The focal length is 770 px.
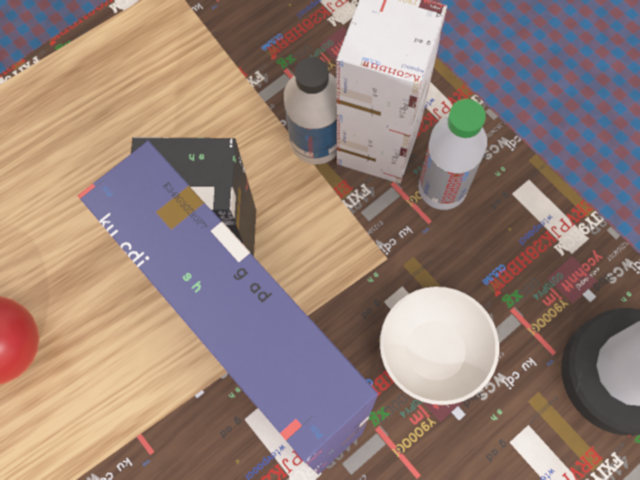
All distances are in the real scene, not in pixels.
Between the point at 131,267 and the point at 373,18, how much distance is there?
34.5 cm

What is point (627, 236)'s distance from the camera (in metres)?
1.412

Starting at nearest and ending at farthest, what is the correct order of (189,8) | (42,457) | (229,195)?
(229,195) < (42,457) < (189,8)

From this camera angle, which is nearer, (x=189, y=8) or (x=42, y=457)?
(x=42, y=457)

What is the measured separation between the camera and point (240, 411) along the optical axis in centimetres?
72.6

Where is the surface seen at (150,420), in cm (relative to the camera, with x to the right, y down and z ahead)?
(-15.9, 17.0, 72.5)

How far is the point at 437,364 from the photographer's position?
0.732m

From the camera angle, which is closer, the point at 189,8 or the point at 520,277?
the point at 520,277

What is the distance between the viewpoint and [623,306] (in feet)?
2.458

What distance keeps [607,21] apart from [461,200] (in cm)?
97.6

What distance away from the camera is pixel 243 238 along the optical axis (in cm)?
68.7

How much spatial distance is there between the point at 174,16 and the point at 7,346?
405mm

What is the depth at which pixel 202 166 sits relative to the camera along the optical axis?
24.41 inches

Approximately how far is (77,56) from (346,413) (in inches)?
23.37

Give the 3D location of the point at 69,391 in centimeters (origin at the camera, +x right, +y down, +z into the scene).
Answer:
(-23.9, 14.4, 73.5)

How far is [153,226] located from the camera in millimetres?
455

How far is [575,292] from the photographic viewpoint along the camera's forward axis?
754 millimetres
